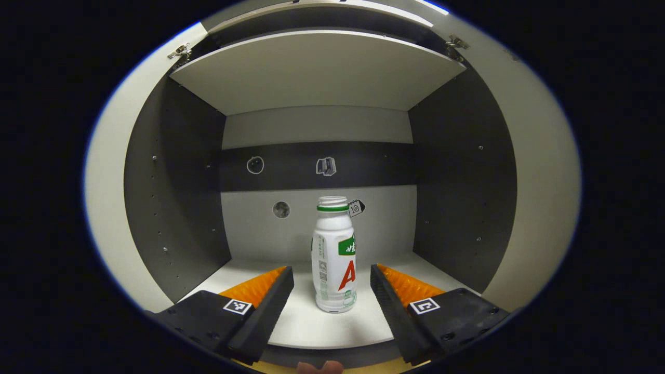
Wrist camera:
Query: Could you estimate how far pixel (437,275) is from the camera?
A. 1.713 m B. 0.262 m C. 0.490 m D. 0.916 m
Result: B
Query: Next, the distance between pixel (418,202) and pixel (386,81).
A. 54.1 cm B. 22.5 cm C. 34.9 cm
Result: C
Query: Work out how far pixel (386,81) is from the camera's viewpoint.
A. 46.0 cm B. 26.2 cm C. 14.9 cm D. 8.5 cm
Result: B
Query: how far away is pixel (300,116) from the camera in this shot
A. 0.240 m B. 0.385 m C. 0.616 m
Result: B
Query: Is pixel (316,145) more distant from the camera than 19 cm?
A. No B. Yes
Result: B
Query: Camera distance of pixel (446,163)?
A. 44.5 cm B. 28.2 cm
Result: B
